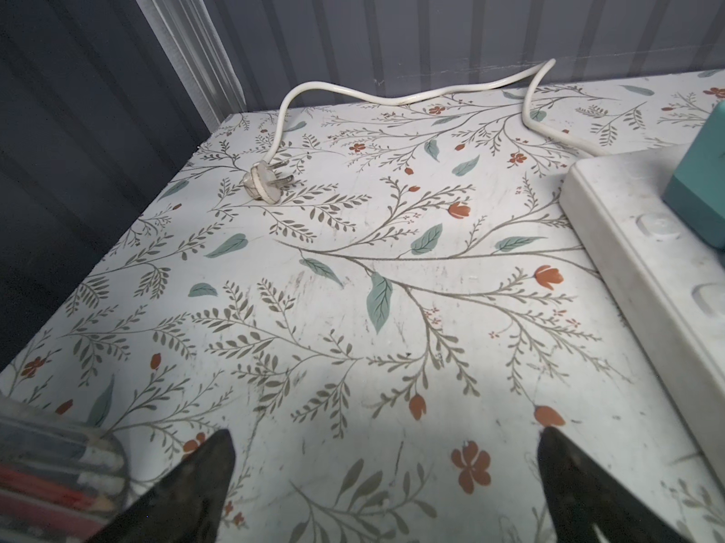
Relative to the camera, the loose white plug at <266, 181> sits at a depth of 24.9 cm.
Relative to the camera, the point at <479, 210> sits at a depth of 21.1 cm.
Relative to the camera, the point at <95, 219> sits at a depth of 29.6 cm.
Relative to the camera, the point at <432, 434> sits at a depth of 13.4 cm.
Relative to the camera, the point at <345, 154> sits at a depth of 29.1 cm.
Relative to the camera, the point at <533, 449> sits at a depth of 12.2 cm.
